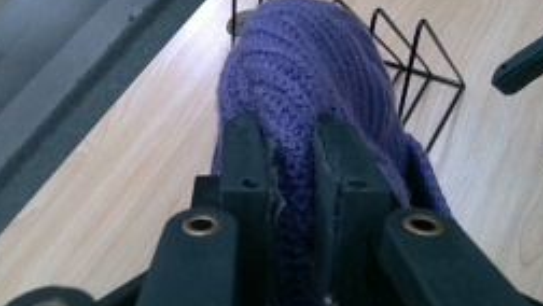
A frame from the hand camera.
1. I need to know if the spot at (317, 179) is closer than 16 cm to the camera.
yes
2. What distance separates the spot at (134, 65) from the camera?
about 147.4 cm
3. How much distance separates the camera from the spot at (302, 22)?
about 13.4 cm
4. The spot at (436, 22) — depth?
about 52.0 cm
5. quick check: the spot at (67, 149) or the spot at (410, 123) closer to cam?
the spot at (410, 123)
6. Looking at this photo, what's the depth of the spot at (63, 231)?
about 49.6 cm
